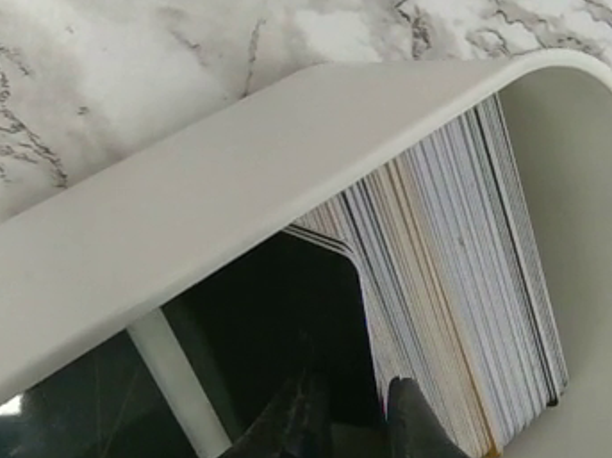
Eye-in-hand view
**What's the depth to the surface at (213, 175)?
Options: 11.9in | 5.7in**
5.7in

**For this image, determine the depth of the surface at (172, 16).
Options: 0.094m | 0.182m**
0.182m

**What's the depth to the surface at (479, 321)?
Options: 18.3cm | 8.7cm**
18.3cm

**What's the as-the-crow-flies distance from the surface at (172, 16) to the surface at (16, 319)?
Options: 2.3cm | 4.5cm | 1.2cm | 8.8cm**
8.8cm

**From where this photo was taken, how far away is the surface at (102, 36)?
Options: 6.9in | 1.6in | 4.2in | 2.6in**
6.9in

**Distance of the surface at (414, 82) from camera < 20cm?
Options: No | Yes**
Yes

